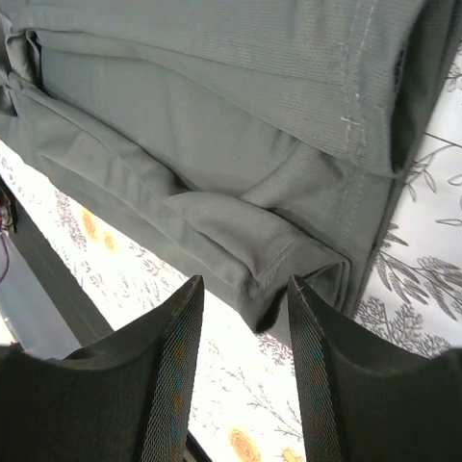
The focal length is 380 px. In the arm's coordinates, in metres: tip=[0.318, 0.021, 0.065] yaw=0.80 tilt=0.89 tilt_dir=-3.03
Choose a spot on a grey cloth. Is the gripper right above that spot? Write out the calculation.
Grey cloth: pixel (241, 134)
Where the gripper would land: (302, 256)
Gap right in the picture: about -0.053 m
Gap up in the picture: about 0.050 m
Picture right, in the arm's axes = (cos(yaw), sin(yaw)) = (cos(0.80), sin(0.80)) = (0.697, 0.717)
Picture up, in the arm's axes = (-sin(yaw), cos(yaw)) = (-0.717, 0.697)
Move = gap right * picture right + gap up * picture up = -0.053 * (0.697, 0.717) + 0.050 * (-0.717, 0.697) = (-0.073, -0.003) m
Target = tip + move = (0.318, 0.021) + (-0.073, -0.003) = (0.245, 0.018) m
Distance to move = sqrt((-0.073)^2 + (-0.003)^2) = 0.073 m
Lined up (within 0.02 m)? 0.073 >= 0.02, so no
